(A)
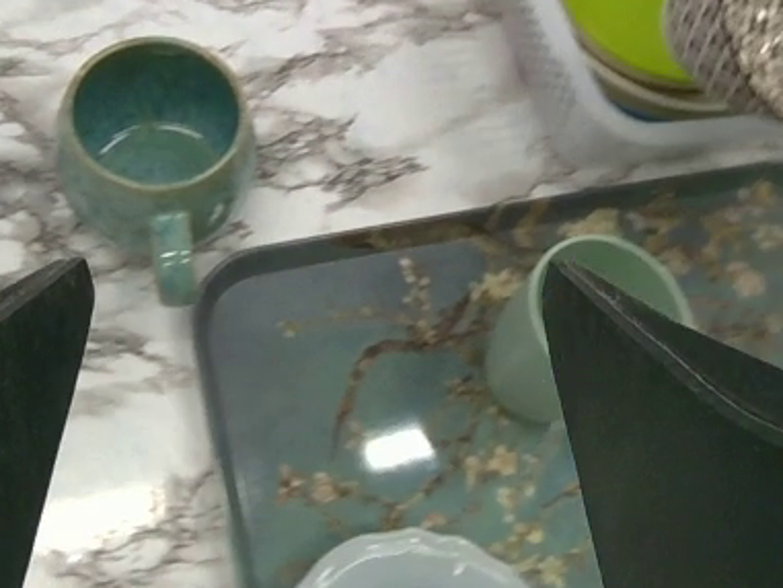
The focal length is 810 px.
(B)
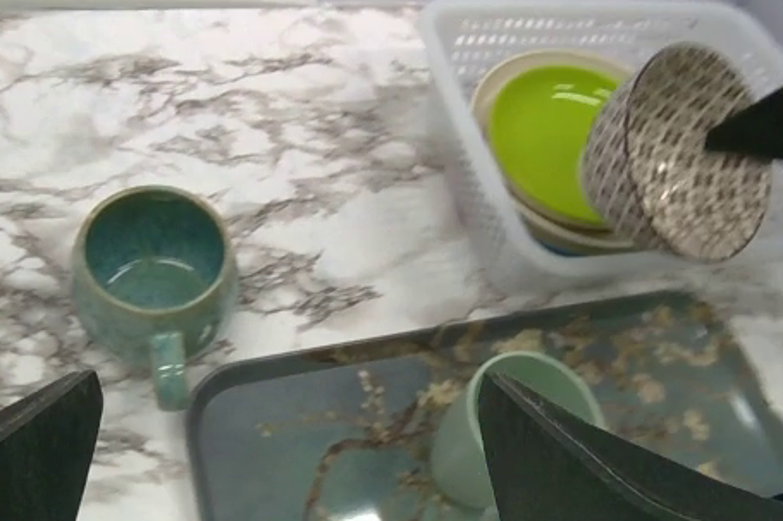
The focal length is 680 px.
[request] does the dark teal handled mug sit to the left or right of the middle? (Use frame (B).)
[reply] left
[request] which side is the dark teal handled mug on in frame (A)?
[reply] left
